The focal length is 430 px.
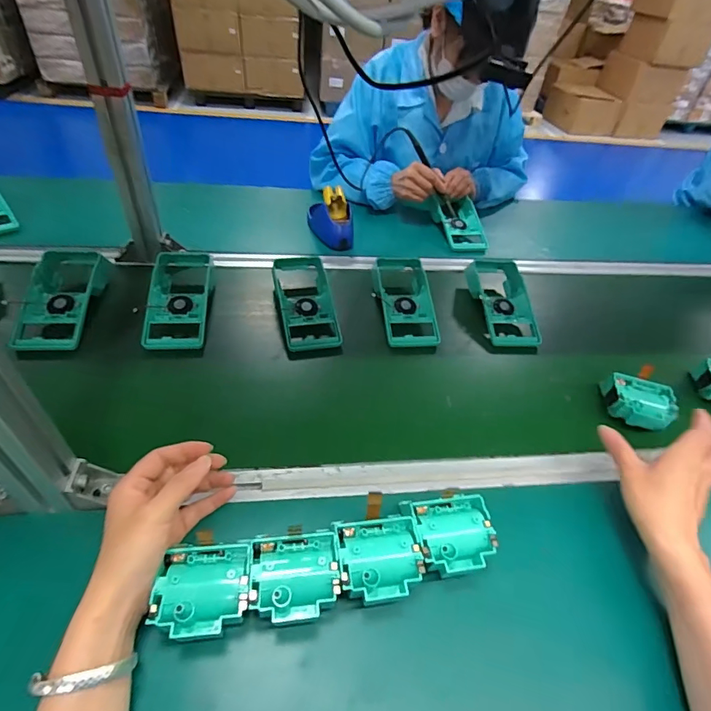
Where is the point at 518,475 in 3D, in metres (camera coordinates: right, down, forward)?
(0.186, 0.137, 0.488)

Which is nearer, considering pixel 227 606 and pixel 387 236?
pixel 227 606

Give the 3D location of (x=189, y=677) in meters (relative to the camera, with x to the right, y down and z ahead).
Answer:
(-0.127, 0.247, 0.327)

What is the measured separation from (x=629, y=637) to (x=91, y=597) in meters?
0.45

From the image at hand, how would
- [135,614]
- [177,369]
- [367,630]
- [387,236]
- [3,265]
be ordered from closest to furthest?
[135,614] < [367,630] < [177,369] < [3,265] < [387,236]

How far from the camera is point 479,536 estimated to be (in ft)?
1.30

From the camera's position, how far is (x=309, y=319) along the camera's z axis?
643mm

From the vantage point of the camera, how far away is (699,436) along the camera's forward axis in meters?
0.44

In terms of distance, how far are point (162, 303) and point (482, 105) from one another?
2.682 feet

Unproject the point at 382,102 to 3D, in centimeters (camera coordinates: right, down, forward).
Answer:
(5.8, -55.3, 93.5)

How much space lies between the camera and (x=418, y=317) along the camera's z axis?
672 millimetres

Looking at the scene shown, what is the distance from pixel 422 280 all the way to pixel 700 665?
1.820 feet

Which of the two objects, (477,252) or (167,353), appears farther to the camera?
(477,252)

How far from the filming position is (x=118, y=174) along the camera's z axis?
0.61 m

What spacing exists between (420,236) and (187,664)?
2.970 ft

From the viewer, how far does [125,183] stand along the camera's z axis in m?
0.62

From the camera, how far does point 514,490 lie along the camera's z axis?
47.6 cm

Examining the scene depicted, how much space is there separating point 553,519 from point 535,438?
12.1cm

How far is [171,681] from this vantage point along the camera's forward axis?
32.5 centimetres

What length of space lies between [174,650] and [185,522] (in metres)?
0.10

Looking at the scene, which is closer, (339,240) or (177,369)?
(177,369)

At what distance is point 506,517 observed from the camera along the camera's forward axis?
452 millimetres

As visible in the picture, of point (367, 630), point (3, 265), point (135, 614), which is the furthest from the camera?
point (3, 265)
